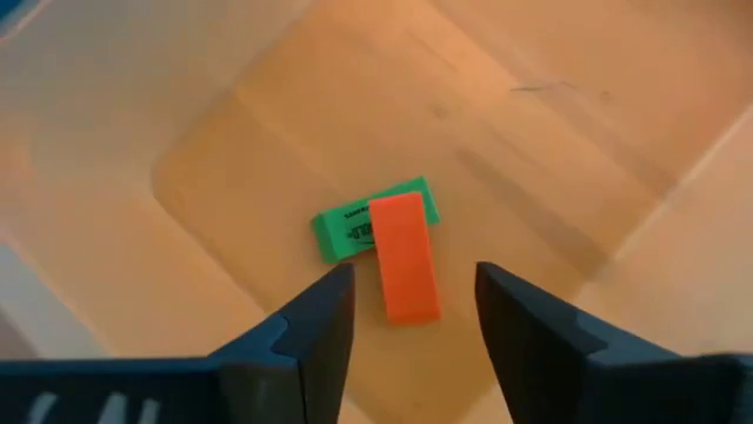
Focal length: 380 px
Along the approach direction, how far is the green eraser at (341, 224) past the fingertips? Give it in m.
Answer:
0.04 meters
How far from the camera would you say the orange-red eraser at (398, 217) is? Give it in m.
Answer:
0.14 meters
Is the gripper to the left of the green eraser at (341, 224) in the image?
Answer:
No
